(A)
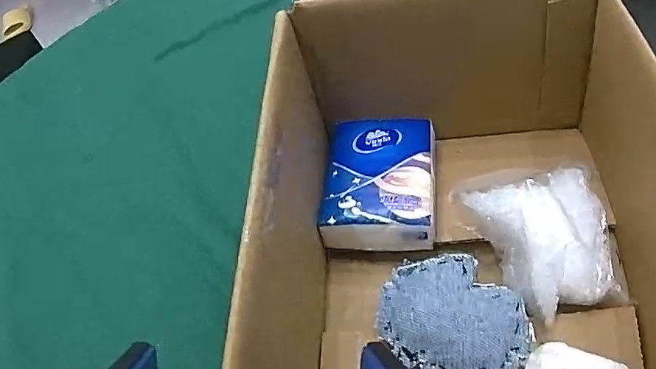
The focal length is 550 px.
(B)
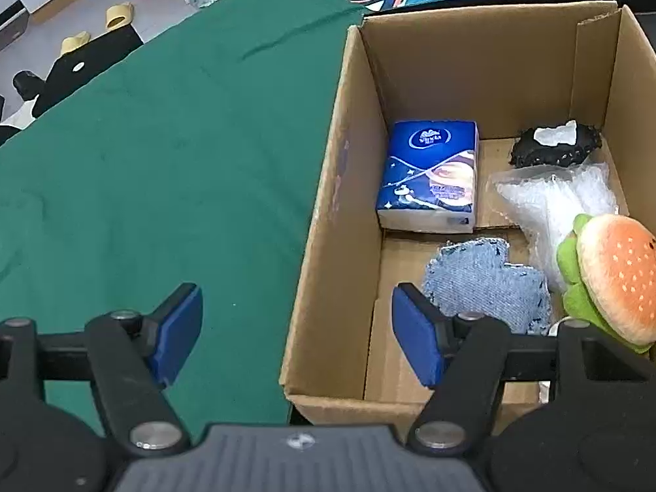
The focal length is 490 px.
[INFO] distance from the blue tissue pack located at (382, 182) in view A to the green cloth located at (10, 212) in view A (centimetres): 30.3
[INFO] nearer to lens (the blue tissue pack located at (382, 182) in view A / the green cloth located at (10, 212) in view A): blue tissue pack
